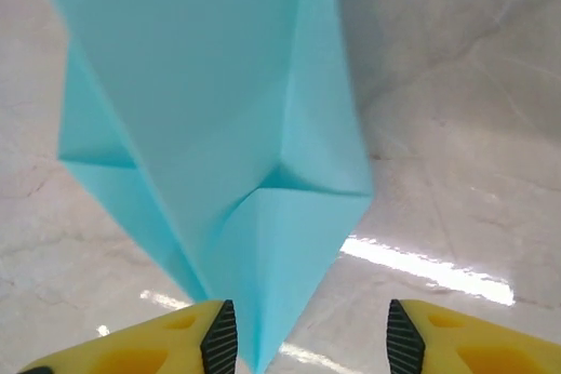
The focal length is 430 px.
Operator: how much further forward from the fingertips to the turquoise-blue paper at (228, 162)
[m] Number only.
Robot: 0.066
Operator: Is the turquoise-blue paper located on the left relative to the gripper in this image?
Robot: yes
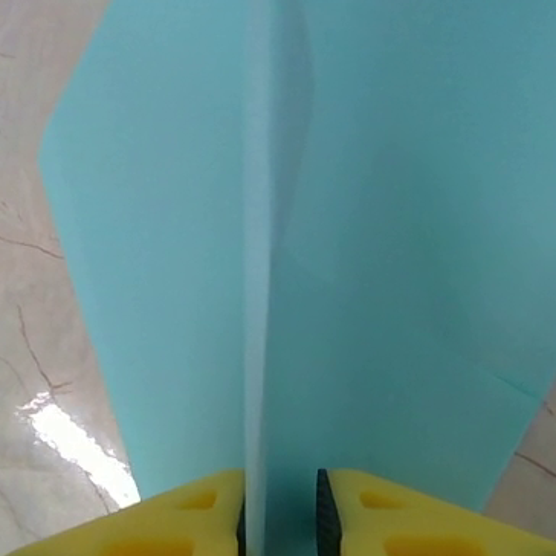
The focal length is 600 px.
Operator: how much further forward from the fingertips to the turquoise-blue paper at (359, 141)
[m] Number only.
Robot: 0.027
Operator: Is the turquoise-blue paper located on the left relative to the gripper in this image?
Robot: no
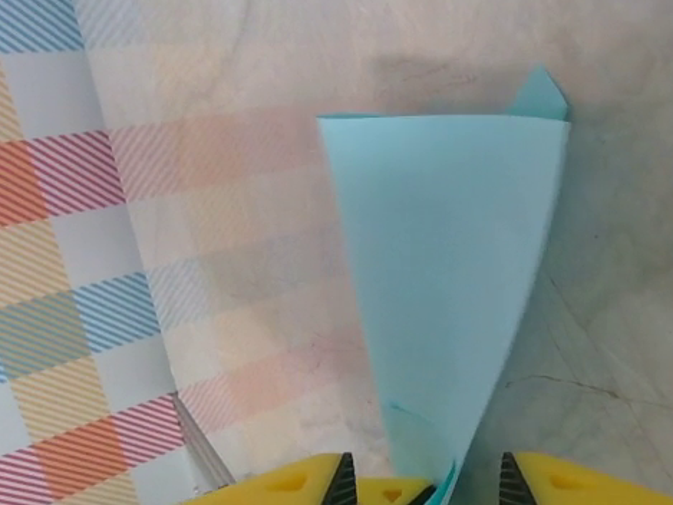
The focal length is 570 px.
Operator: how much further forward from the fingertips to the turquoise-blue paper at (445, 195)
[m] Number only.
Robot: 0.075
